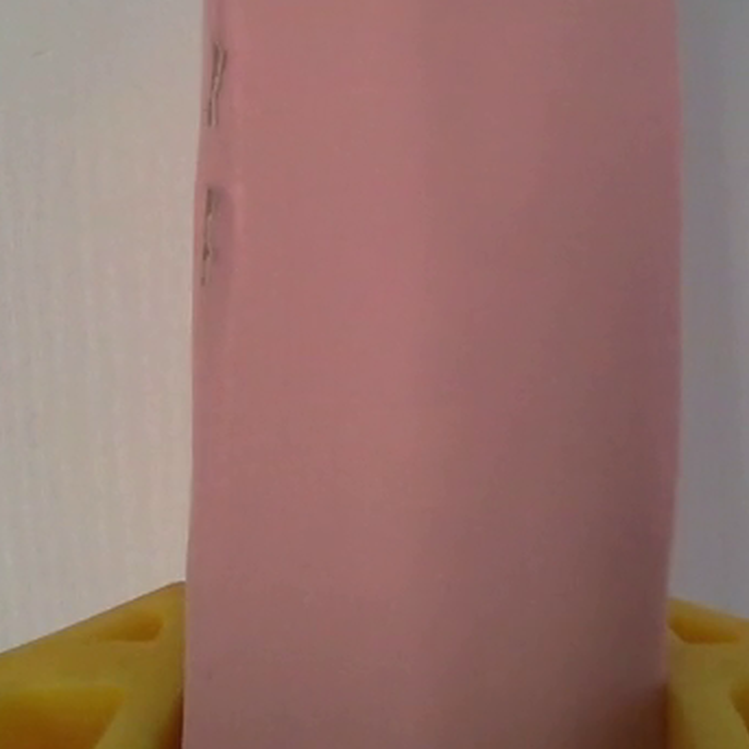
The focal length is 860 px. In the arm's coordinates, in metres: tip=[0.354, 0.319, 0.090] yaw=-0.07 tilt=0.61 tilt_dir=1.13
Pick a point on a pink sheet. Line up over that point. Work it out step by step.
Pink sheet: pixel (440, 346)
Going straight down, the gripper lands at: (416, 627)
Gap right in the picture ~ -0.006 m (as if seen from straight overhead; perspective puts the point's pixel right of the landing spot)
Gap up in the picture ~ 0.029 m
Picture right, in the arm's axes = (cos(yaw), sin(yaw)) = (cos(-0.07), sin(-0.07)) = (0.998, -0.070)
Picture up, in the arm's axes = (-sin(yaw), cos(yaw)) = (0.070, 0.998)
Move = gap right * picture right + gap up * picture up = -0.006 * (0.998, -0.070) + 0.029 * (0.070, 0.998) = (-0.004, 0.029) m
Goal = tip + move = (0.354, 0.319) + (-0.004, 0.029) = (0.350, 0.348) m
Length of the move = sqrt((-0.004)**2 + 0.029**2) = 0.029 m
Lined up before the move (within 0.02 m)? 0.029 >= 0.02, so no
